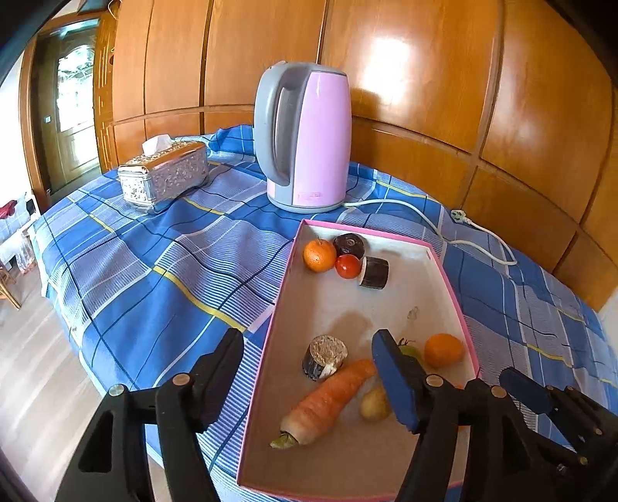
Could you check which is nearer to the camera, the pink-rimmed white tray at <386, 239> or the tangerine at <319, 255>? the tangerine
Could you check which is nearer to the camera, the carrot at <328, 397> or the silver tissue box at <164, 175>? the carrot
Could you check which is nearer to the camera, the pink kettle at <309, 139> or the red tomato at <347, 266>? the red tomato
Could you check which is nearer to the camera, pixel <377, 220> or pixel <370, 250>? pixel <370, 250>
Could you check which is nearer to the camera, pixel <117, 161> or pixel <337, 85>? pixel <337, 85>
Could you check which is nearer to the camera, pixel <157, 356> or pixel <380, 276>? pixel <157, 356>
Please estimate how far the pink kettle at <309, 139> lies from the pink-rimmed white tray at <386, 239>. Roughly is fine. about 18 cm
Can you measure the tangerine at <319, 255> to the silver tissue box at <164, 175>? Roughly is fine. about 32 cm
